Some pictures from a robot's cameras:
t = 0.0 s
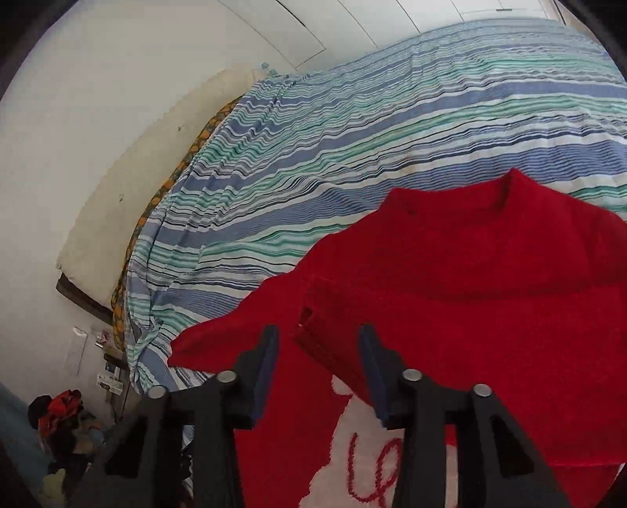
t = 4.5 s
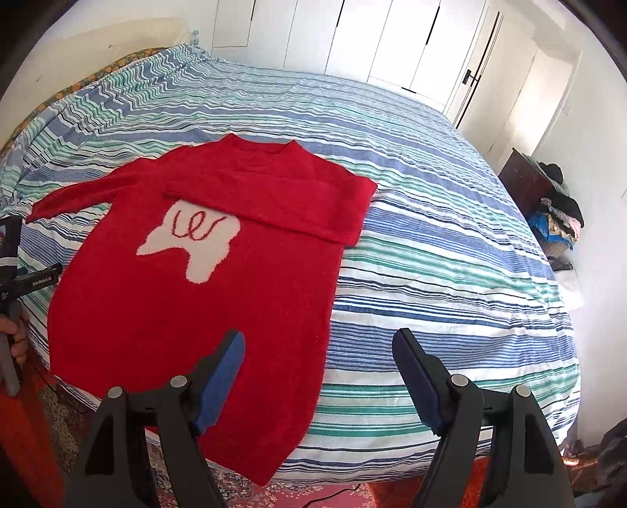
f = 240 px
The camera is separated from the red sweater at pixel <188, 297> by 21.4cm.
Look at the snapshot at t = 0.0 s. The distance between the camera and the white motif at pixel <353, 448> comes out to 13.8cm.
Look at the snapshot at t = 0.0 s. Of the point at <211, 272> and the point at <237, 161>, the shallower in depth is the point at <211, 272>.
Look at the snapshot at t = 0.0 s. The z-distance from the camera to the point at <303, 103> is 84.9cm.
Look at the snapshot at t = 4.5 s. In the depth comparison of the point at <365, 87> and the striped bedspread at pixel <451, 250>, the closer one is the striped bedspread at pixel <451, 250>.
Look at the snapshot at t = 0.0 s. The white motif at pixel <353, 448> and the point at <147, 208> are 101.9cm apart.
